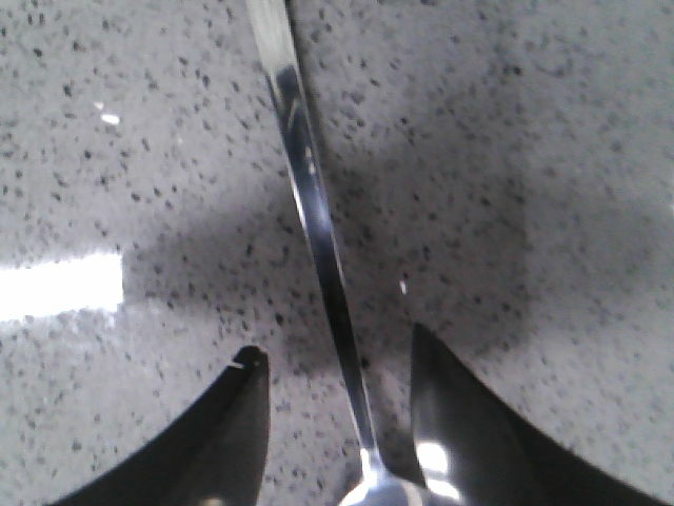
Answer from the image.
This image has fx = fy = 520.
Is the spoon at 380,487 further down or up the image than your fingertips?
Down

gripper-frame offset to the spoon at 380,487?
Right 1.1 cm; down 5.2 cm; forward 2.2 cm

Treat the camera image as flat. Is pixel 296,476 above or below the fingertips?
Below

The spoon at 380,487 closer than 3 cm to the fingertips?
No

